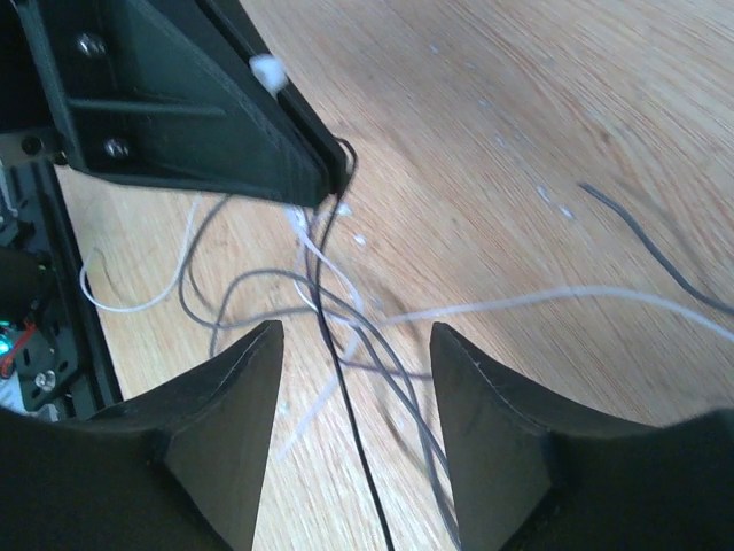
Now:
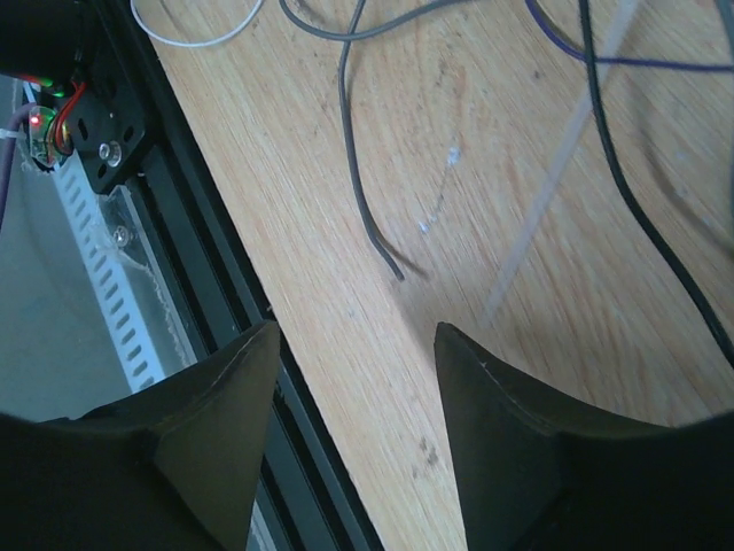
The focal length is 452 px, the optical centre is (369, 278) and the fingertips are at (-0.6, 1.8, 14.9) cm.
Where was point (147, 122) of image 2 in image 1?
[80, 361]
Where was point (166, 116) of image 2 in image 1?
[96, 354]
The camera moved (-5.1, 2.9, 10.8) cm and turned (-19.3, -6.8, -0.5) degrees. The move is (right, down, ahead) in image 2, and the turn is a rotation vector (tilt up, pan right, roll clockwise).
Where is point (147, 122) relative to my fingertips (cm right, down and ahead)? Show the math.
Match in image 1: (80, 361)
Lens distortion: small
Without the rotation = (80, 361) rotated by (19.3, 6.8, 0.5) degrees = (152, 205)
Parallax in y = 205 - 122 = 83 px
Pixels from centre = 205 - 278 = -73 px
Depth = (focal length × move down - pixels from centre × move ahead) / parallax = (452 × 2.9 - (-73) × 10.8) / 83 = (1310.8 - (-788.4)) / 83 = 2099.2 / 83 = 25.3 cm
Right of the camera ≈ -12.6 cm
Down from the camera ≈ -8.8 cm
Offset = (right, down, depth) - fingertips = (-12.6, -8.8, 25.3) - (-0.6, 1.8, 14.9) = (-12.0, -10.6, 10.4) cm
Would the fingertips close on that exact spot? no
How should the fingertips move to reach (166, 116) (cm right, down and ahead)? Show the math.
Match in image 1: (96, 354)
Lens distortion: small
Without the rotation = (96, 354) rotated by (19.3, 6.8, 0.5) degrees = (165, 198)
Parallax in y = 198 - 116 = 82 px
Pixels from centre = 198 - 278 = -80 px
Depth = (focal length × move down - pixels from centre × move ahead) / parallax = (452 × 2.9 - (-80) × 10.8) / 82 = (1310.8 - (-864)) / 82 = 2174.8 / 82 = 26.5 cm
Right of the camera = (x - centre x) × depth / focal length = (166 - 369) × 26.5 / 452 = -11.9 cm
Down from the camera = (y - centre y) × depth / focal length = (116 - 278) × 26.5 / 452 = -9.5 cm
Offset = (right, down, depth) - fingertips = (-11.9, -9.5, 26.5) - (-0.6, 1.8, 14.9) = (-11.3, -11.3, 11.6) cm
Would the fingertips close on that exact spot? no
